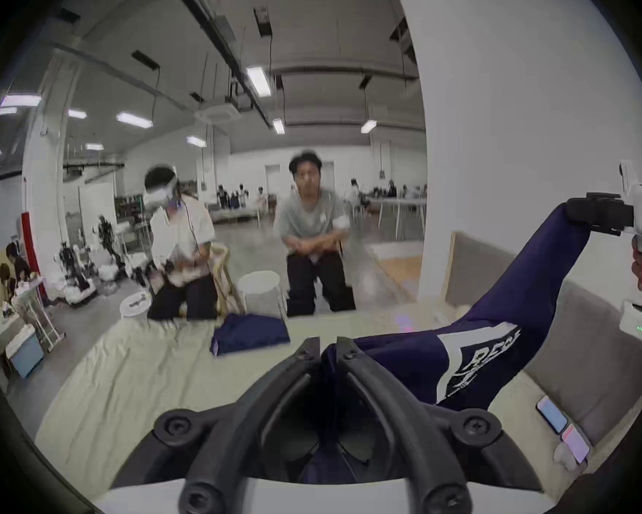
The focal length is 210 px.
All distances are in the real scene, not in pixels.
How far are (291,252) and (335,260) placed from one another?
295mm

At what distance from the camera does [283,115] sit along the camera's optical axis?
670.6 centimetres

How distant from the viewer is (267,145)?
22.367 feet

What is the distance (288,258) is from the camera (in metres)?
1.385

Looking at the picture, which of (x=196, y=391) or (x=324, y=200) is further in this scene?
(x=324, y=200)

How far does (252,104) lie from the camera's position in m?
4.490

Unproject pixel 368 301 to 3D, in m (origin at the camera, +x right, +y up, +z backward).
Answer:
(0.461, -0.441, -1.984)

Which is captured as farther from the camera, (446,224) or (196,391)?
(446,224)

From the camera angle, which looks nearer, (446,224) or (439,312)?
(439,312)

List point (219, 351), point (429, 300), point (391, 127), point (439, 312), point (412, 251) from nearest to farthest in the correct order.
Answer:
point (219, 351), point (439, 312), point (429, 300), point (412, 251), point (391, 127)

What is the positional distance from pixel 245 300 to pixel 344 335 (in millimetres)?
773

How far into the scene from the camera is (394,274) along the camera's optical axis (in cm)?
241.0

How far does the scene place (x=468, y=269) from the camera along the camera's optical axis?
809mm

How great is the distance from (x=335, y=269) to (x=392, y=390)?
124.9 centimetres

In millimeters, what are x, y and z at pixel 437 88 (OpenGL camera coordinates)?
(721, 1063, -881)

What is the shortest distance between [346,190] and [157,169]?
6.801 meters

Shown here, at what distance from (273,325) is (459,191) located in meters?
1.169

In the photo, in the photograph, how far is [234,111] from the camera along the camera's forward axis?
4.107m

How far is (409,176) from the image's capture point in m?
6.868

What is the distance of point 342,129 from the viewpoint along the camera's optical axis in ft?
22.273

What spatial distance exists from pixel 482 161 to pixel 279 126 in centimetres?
737.3

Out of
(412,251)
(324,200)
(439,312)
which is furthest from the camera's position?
(412,251)

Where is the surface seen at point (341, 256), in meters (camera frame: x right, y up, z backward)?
(0.141, 0.003, -1.445)
